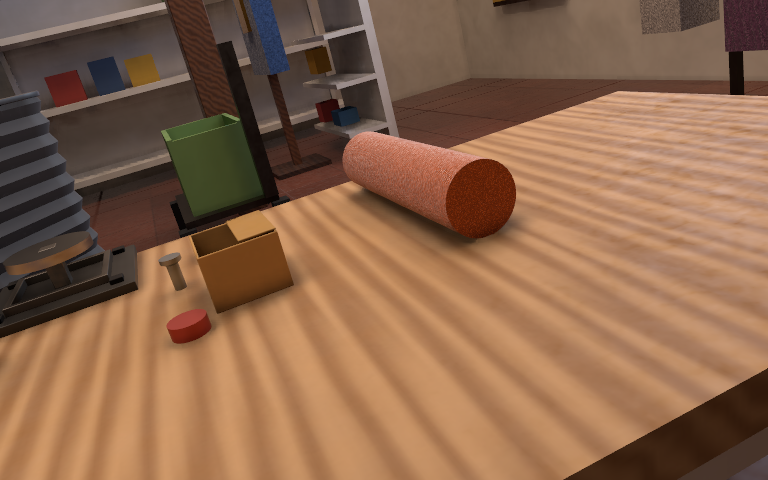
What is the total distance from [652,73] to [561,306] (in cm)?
539.5

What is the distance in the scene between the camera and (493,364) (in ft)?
2.010

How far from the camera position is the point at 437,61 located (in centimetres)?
806.3

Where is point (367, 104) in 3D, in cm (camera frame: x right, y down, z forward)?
(-15.1, -123.7, 559.9)

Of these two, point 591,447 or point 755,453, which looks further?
point 755,453

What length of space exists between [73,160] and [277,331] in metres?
6.772

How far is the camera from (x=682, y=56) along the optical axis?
16.519ft

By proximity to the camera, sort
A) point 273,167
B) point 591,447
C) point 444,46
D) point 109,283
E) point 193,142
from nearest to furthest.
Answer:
point 591,447
point 109,283
point 193,142
point 273,167
point 444,46

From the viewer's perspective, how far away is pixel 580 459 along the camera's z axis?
0.469m

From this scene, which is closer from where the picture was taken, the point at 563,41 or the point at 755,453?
the point at 755,453

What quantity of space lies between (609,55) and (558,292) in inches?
224.97

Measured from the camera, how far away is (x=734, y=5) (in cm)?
255.2

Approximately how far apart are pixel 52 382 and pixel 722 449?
78.3 cm

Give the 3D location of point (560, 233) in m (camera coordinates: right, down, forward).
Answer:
(0.251, -0.009, 0.873)

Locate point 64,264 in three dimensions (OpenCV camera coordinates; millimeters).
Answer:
(-594, 46, 1141)

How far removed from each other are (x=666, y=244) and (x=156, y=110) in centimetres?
689.4

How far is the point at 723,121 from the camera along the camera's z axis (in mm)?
1185

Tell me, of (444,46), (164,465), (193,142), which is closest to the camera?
(164,465)

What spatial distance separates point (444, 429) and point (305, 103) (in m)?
7.220

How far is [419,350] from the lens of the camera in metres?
0.670

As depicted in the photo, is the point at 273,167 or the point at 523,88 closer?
the point at 273,167

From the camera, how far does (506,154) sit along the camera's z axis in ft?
4.380

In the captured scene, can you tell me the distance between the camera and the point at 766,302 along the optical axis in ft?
1.972
